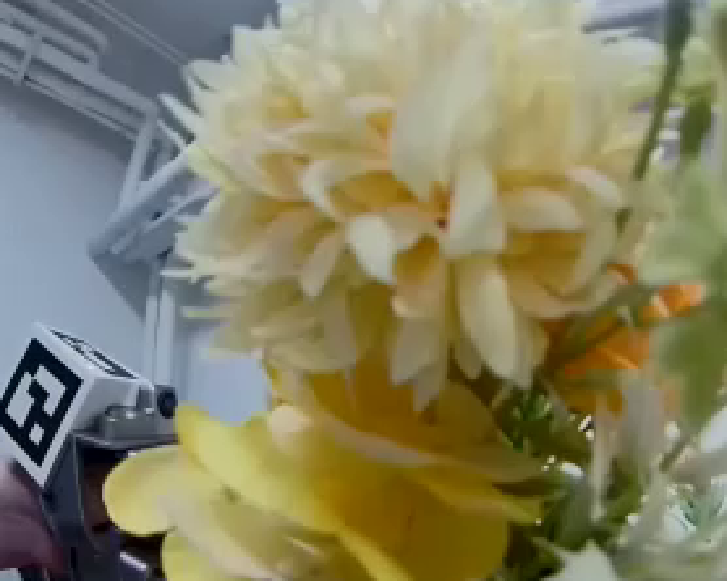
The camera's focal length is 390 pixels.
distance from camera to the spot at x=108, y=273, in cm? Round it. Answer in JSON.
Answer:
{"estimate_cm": 231}
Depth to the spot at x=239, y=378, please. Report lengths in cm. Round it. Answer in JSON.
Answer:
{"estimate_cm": 193}
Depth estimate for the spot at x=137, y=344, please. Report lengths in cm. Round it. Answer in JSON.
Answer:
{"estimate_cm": 232}
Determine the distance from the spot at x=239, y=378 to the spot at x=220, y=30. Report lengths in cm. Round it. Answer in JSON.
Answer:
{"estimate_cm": 200}
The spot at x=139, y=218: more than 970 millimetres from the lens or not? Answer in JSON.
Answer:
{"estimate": true}
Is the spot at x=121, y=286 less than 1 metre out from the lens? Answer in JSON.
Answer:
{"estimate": false}
